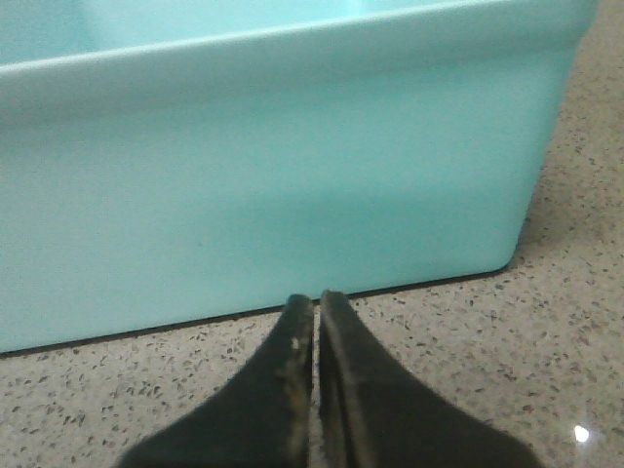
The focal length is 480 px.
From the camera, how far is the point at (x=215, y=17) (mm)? 403mm
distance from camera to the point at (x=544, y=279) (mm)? 184mm
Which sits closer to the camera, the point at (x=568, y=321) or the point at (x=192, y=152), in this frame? The point at (x=192, y=152)
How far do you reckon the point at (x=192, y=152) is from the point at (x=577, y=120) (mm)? 243mm
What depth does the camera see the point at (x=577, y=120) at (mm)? 282mm
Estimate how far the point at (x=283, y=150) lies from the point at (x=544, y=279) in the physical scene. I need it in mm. 116mm
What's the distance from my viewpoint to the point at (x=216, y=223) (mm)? 150mm
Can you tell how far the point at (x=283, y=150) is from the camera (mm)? 136mm
